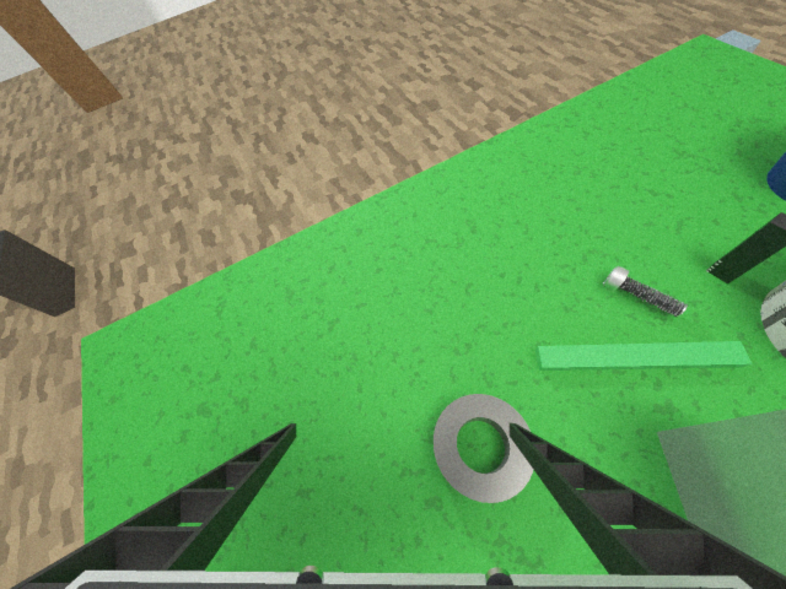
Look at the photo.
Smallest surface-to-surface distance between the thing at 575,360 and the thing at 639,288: 1.9 centimeters
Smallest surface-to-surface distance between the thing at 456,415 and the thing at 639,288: 12.5 centimeters
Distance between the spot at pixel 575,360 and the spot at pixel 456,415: 9.4 centimeters
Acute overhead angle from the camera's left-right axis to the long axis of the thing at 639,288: 41°
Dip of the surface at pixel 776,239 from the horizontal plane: 90°
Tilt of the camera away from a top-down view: 29°
